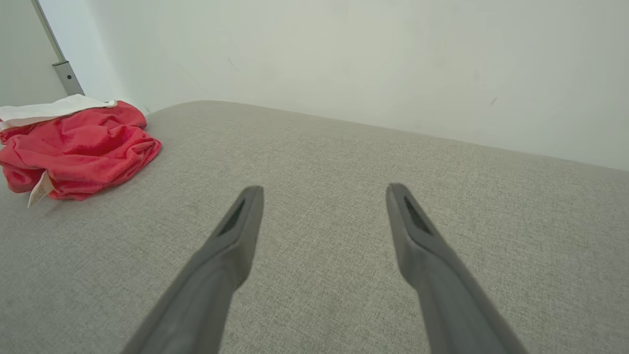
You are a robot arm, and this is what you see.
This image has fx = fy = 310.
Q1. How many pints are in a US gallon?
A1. There are 8 pints in a US gallon.

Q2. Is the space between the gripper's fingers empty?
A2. Yes, there is nothing held between the fingers.

Q3. Which is more close to camera, point (595, 291) or point (457, 81)?
A3. point (595, 291)

Q4. What's the z-distance of the garment seen at (73, 151) from the camera in cm? Number only.
A4. 37.4

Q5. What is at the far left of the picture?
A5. A crumpled red cloth

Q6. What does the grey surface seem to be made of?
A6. Woven fabric

Q7. How far is point (269, 98) from where the picture was taken in cm? Number only.
A7. 75.2

